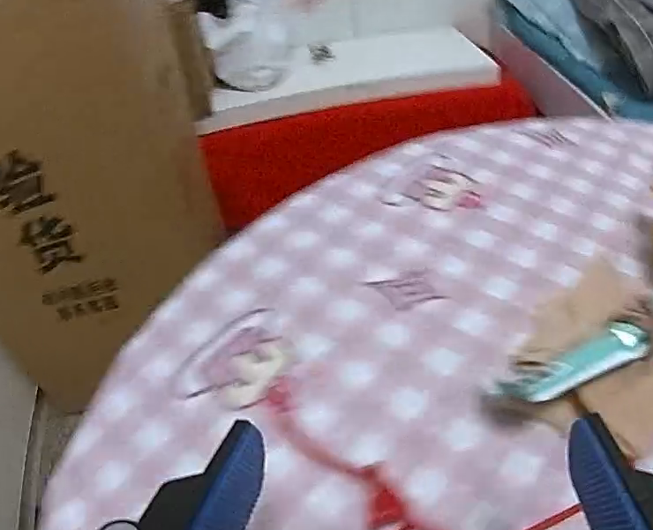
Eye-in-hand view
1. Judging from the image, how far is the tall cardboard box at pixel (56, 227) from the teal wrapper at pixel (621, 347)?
798 millimetres.
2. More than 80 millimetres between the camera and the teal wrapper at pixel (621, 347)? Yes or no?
Yes.
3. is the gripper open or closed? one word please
open
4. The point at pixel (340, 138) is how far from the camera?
1154 millimetres.
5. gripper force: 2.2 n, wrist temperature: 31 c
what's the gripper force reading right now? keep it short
2.2 n
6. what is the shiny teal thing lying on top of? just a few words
some brown paper-like material
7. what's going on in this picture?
a gripper is reaching over a round table with a checked cloth, with a shiny wrapper and some brown paper-like material on it and a big cardboard box standing behind.
